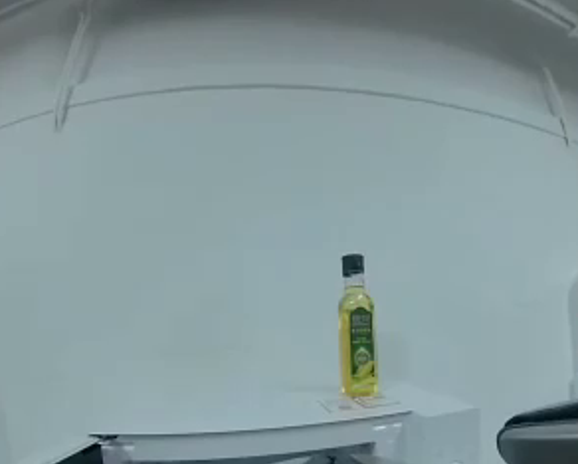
Say the depth of the spot at pixel (408, 361). Answer in cm. Answer in JSON.
Answer: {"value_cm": 91.9}
Say the depth of the spot at pixel (284, 38). Answer in cm. Answer in JSON.
Answer: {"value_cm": 141.6}
Say the depth of the spot at pixel (62, 234). Answer in cm. Answer in JSON.
Answer: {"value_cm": 102.9}
Say the depth of the spot at pixel (396, 181). Answer in cm. Answer in JSON.
Answer: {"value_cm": 116.2}
Say the depth of the spot at pixel (422, 443). Answer in cm. Answer in JSON.
Answer: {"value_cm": 23.5}
Say the depth of the spot at pixel (189, 137). Answer in cm. Answer in JSON.
Answer: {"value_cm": 118.1}
Judging from the image, how far is the spot at pixel (396, 181) from the spot at pixel (408, 361)? Answer in cm. Answer in JSON.
Answer: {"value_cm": 69.8}
